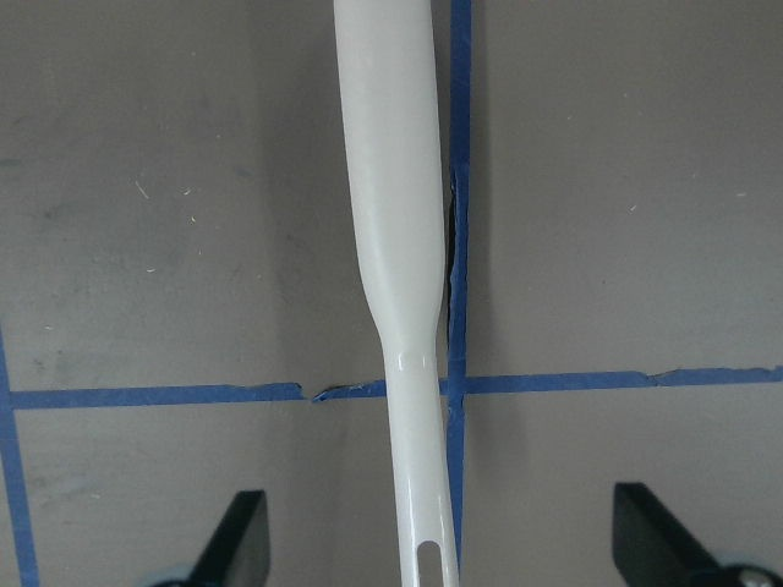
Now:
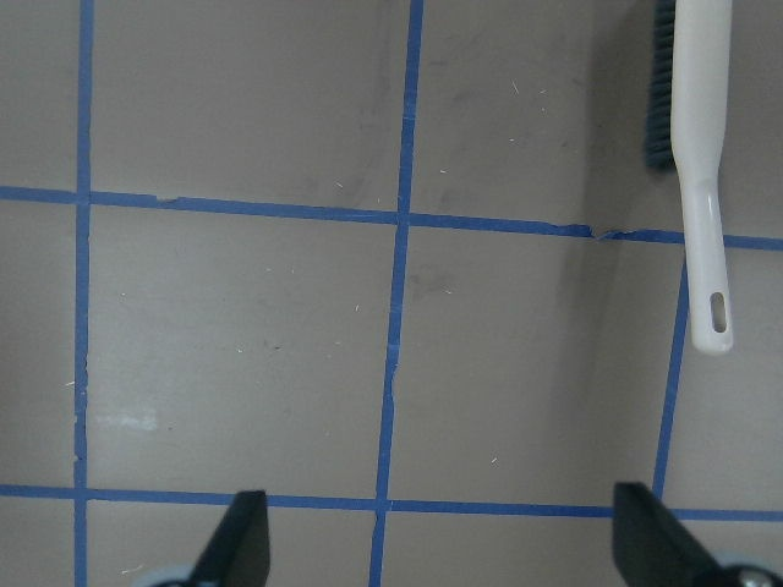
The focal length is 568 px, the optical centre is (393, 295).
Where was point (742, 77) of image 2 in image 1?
[509, 141]
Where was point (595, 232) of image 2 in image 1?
[306, 392]
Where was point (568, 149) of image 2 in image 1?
[244, 276]
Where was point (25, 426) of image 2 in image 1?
out of view
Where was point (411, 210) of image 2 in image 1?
[13, 389]
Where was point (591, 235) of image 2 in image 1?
[300, 396]
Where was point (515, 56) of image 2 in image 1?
[133, 141]
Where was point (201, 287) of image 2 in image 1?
out of view
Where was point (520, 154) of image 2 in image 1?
[169, 290]
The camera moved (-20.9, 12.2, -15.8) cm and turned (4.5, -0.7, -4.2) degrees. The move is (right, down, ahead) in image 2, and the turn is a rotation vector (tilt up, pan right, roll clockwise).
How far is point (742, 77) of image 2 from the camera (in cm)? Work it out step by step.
Same point in image 1: (509, 141)
Lens distortion: small
Corrected for the turn = (509, 141) rotated by (-4.5, 0.7, 4.2) degrees = (523, 197)
Shift in x = 523 - 742 = -219 px
Pixels from centre = 523 - 393 = 130 px
Depth = (focal length × move right - pixels from centre × move ahead) / shift = (568 × (-20.9) - 130 × (-15.8)) / (-219) = (-11871.2 - (-2054)) / (-219) = -9817.2 / (-219) = 44.8 cm
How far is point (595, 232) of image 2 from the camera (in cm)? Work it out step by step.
Same point in image 1: (306, 392)
Lens distortion: small
Corrected for the turn = (306, 392) rotated by (-4.5, 0.7, 4.2) degrees = (303, 432)
Shift in x = 303 - 595 = -292 px
Pixels from centre = 303 - 393 = -90 px
Depth = (focal length × move right - pixels from centre × move ahead) / shift = (568 × (-20.9) - (-90) × (-15.8)) / (-292) = (-11871.2 - 1422) / (-292) = -13293.2 / (-292) = 45.5 cm
